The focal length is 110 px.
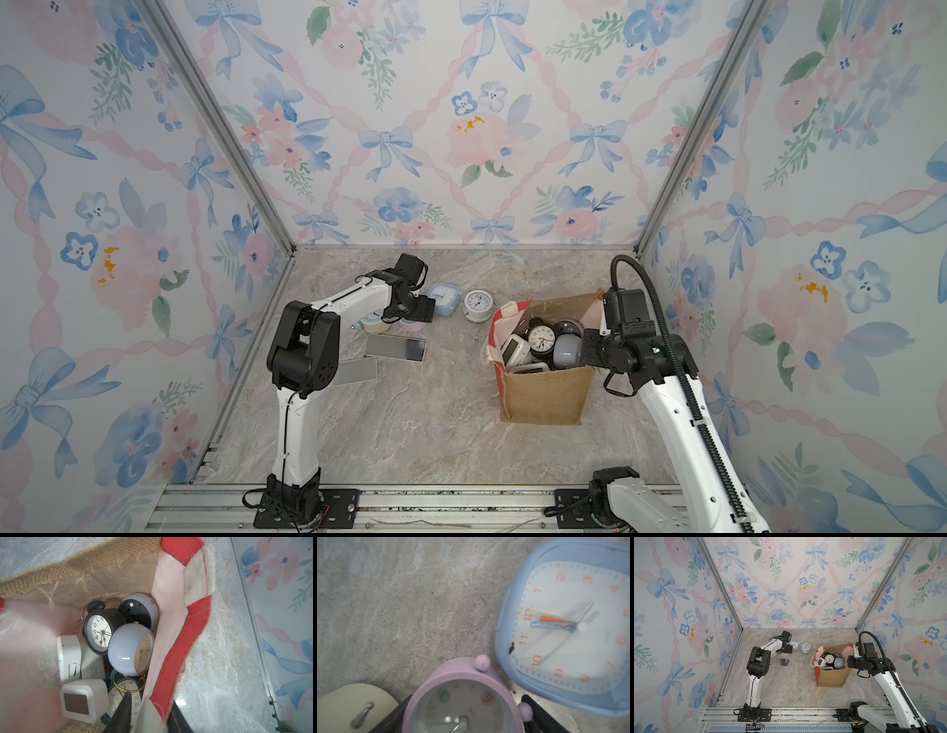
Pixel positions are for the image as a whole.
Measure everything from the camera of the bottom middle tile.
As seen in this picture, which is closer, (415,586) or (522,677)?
(522,677)

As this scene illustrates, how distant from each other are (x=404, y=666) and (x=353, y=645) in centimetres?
5.1

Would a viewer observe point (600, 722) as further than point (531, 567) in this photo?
Yes

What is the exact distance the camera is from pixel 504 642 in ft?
0.22

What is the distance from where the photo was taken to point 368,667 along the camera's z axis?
10.5 centimetres

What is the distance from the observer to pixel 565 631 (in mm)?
71

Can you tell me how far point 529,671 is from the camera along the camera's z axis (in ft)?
0.24

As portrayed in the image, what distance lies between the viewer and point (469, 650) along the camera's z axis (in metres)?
0.10

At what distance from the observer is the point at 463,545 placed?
0.323 ft

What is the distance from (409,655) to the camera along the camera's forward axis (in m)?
0.10

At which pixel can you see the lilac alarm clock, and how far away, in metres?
[460, 672], 0.069 metres

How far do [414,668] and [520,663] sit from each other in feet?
0.31

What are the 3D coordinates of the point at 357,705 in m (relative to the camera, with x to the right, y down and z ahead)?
(-0.089, 0.050, 0.085)

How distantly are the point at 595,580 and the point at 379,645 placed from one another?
0.569 feet

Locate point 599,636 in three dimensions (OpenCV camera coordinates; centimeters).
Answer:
(8.1, 0.0, 7.0)

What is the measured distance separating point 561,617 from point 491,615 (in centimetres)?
5.1

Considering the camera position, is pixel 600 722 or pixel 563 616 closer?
pixel 563 616

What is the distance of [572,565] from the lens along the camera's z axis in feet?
0.23
